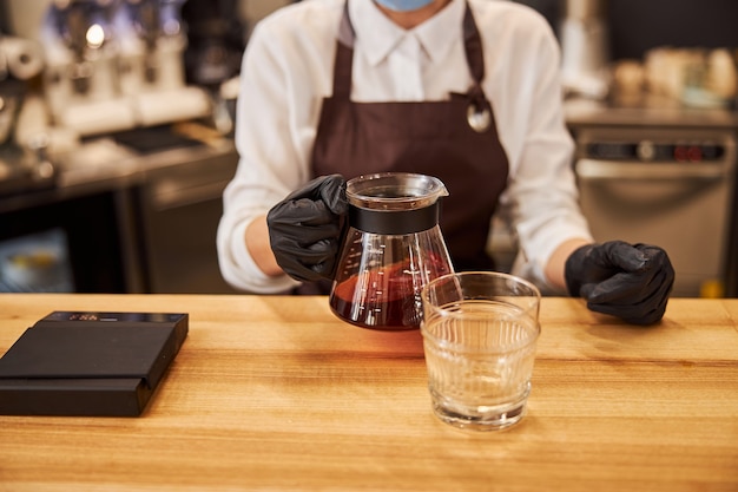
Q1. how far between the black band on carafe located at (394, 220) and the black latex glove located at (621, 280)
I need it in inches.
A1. 9.5 inches

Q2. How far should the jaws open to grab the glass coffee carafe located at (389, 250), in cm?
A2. 9.4 centimeters

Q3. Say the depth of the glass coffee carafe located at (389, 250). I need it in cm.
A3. 119.3 centimeters

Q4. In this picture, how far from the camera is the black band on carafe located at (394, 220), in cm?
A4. 117.3 centimeters

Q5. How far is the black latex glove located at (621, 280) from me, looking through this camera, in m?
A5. 1.279 meters

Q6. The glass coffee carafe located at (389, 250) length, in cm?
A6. 13.6 centimeters

